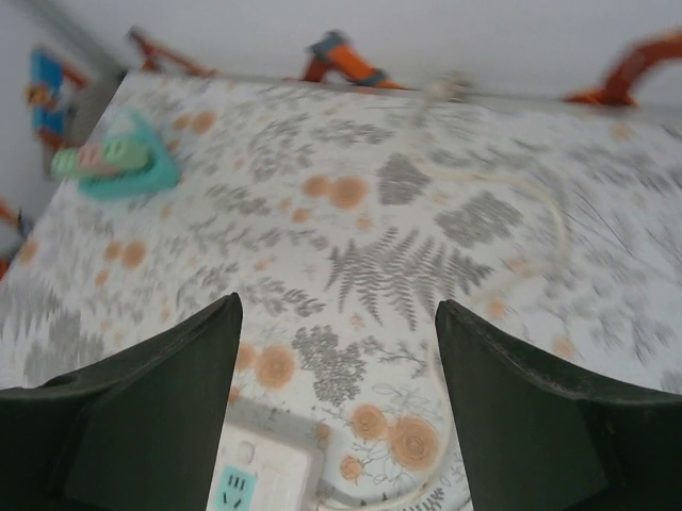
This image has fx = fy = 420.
Operator: Is the white power strip to the gripper's left or to its right?
Robot: left
